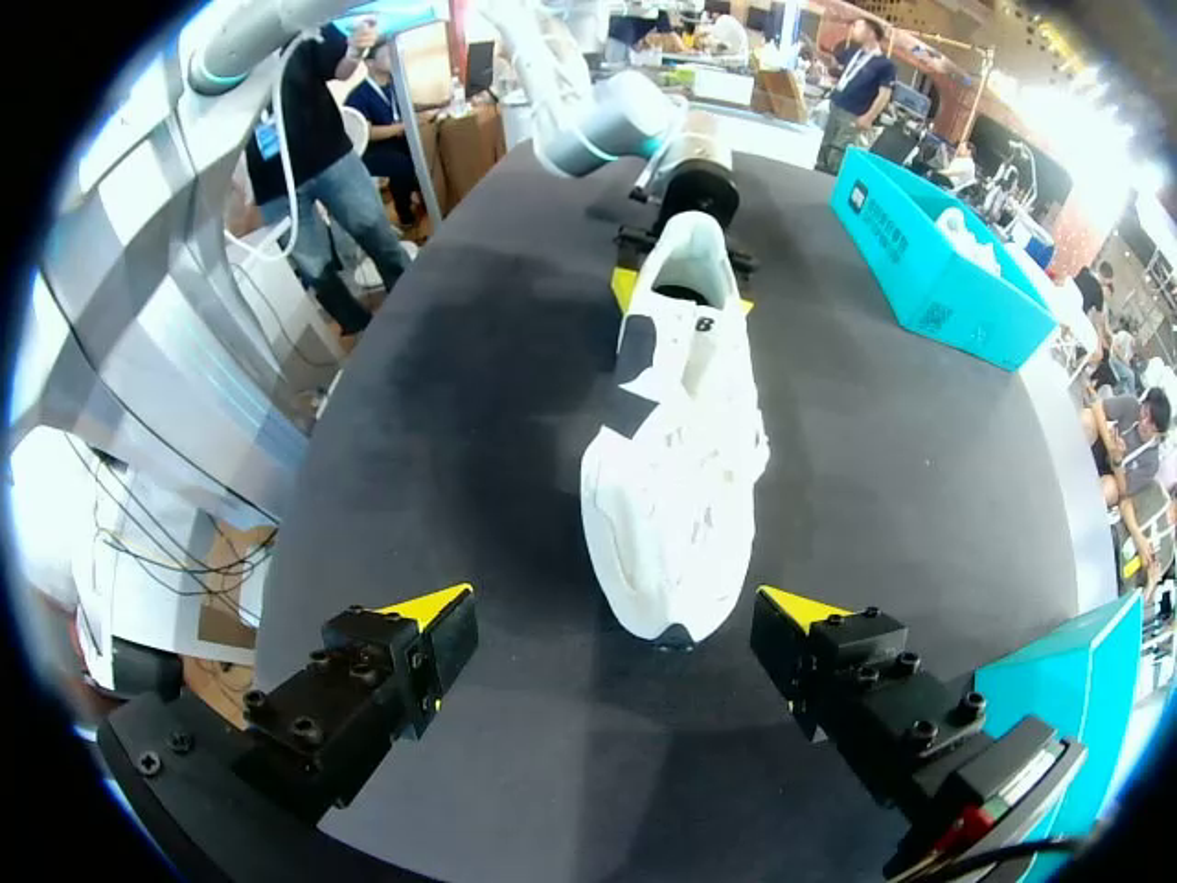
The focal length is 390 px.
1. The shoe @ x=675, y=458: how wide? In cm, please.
roughly 9.8 centimeters
